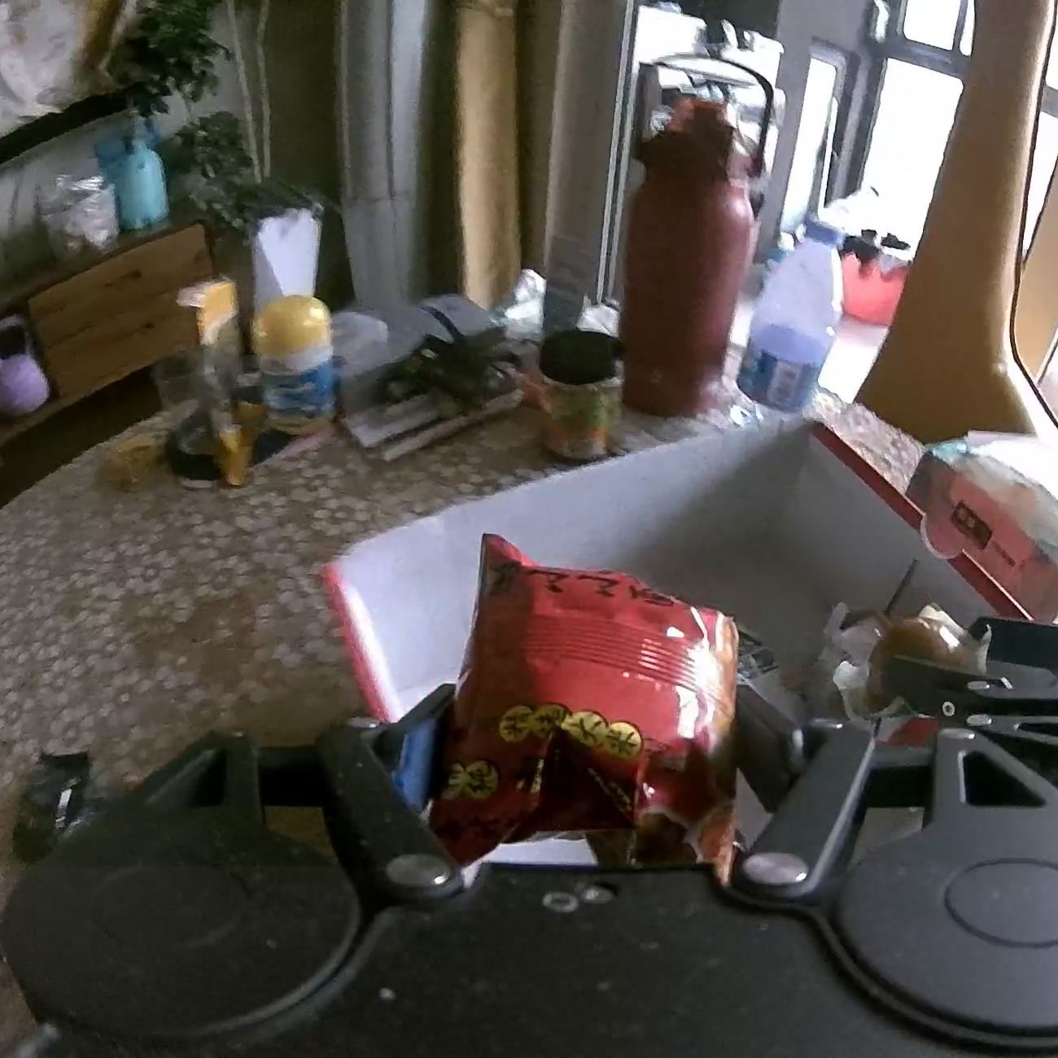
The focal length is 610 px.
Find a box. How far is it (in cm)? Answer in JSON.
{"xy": [694, 505], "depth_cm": 33.2}
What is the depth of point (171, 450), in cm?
43.0
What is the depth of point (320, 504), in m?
0.403
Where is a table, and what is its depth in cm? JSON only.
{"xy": [124, 570], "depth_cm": 34.0}
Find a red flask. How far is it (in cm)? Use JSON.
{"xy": [686, 269], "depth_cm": 41.8}
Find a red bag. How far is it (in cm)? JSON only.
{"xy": [596, 701], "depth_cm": 11.3}
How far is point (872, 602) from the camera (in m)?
0.330
